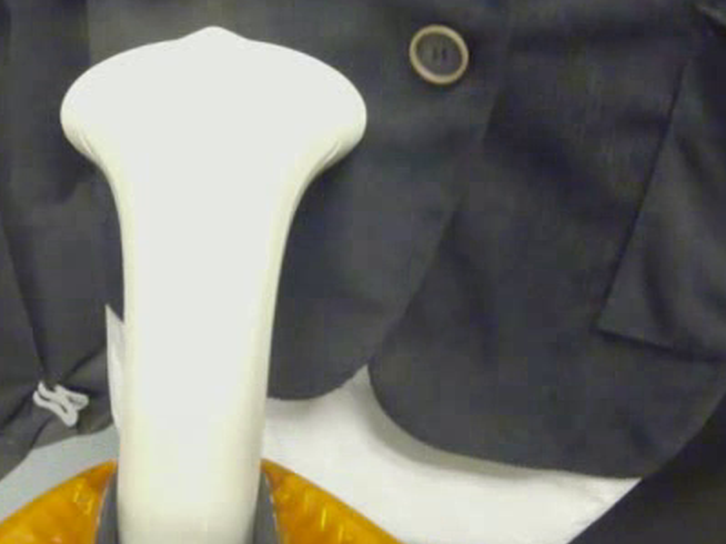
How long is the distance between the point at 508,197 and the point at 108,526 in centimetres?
19.2

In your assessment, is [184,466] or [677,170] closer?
[184,466]

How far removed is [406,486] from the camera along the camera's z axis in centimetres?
31.0

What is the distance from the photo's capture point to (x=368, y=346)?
0.259 meters

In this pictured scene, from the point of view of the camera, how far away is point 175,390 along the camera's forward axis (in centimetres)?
12.0

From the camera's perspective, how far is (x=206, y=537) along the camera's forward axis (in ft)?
0.355

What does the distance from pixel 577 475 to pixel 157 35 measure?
12.76 inches

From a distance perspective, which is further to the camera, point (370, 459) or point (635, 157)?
point (370, 459)

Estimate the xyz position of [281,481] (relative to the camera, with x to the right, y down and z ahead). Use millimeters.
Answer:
(-17, 58, 133)

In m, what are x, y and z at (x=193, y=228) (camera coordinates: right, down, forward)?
(-0.040, -0.012, 0.134)

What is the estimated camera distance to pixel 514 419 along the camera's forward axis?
0.266m

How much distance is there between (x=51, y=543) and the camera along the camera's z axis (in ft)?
0.297

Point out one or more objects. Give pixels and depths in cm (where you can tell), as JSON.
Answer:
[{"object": "white cord", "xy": [60, 402]}, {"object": "jacket", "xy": [470, 117], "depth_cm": 21.3}, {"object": "steamer", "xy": [206, 299], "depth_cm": 12.9}]

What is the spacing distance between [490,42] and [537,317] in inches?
5.03

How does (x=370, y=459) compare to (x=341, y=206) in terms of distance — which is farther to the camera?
(x=370, y=459)

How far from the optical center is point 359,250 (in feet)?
0.804

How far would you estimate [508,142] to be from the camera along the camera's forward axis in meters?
0.220

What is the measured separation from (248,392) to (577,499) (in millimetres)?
252
